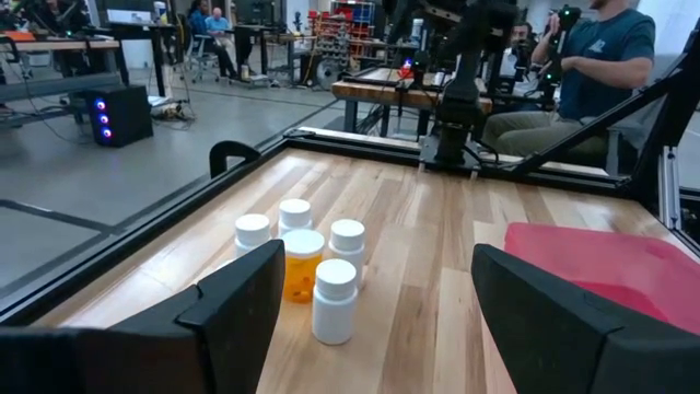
With y measured downward from the top of the image, whose center has the lower y number, the pale pill bottle near column 334, row 306 or the white cap near column 346, row 229?
the white cap
Taking the top-left corner as the origin, which would have the minimum y pixel coordinate, the pale pill bottle near column 334, row 306 or the white cap near column 346, row 229?
the white cap
